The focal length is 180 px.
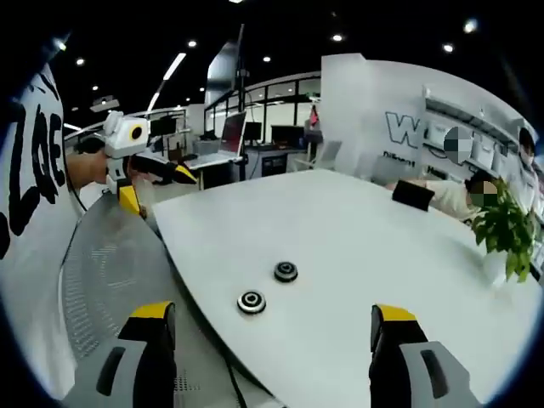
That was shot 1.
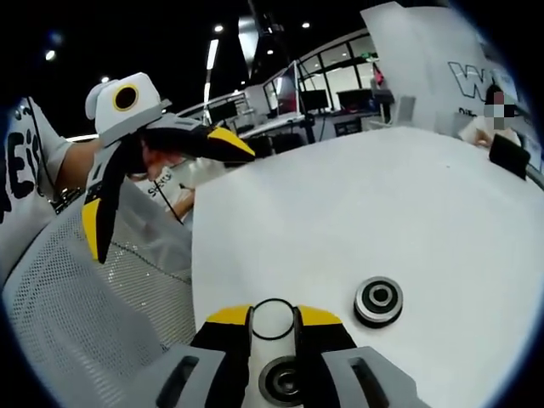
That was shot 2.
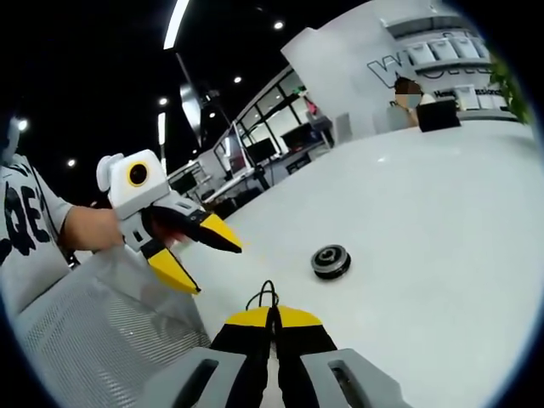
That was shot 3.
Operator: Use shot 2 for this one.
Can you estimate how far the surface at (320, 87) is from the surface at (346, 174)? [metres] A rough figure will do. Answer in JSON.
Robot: {"answer_m": 4.2}
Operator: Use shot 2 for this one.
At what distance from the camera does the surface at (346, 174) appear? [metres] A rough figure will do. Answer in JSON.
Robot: {"answer_m": 0.4}
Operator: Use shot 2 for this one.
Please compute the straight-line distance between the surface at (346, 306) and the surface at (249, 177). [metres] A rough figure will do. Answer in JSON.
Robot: {"answer_m": 0.4}
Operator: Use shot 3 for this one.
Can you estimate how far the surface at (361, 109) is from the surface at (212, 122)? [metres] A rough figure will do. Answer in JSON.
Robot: {"answer_m": 3.4}
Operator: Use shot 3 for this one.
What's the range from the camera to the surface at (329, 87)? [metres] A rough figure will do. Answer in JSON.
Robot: {"answer_m": 2.0}
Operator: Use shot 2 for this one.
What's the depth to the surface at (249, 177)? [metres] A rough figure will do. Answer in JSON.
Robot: {"answer_m": 0.5}
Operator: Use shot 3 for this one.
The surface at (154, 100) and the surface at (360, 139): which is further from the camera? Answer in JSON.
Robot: {"answer": "surface at (154, 100)"}
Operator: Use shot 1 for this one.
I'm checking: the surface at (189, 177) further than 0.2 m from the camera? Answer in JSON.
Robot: {"answer": true}
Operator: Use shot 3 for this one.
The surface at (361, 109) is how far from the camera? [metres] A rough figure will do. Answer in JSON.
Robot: {"answer_m": 1.9}
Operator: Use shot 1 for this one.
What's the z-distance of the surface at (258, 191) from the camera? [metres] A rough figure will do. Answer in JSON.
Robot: {"answer_m": 0.8}
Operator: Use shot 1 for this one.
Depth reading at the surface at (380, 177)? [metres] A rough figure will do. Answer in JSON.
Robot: {"answer_m": 2.2}
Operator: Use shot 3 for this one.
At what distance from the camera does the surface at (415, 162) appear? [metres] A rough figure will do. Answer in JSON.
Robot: {"answer_m": 0.3}
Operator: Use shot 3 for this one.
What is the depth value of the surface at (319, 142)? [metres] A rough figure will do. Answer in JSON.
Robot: {"answer_m": 2.4}
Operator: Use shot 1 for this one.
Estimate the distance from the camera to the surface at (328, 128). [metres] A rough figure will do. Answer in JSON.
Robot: {"answer_m": 2.5}
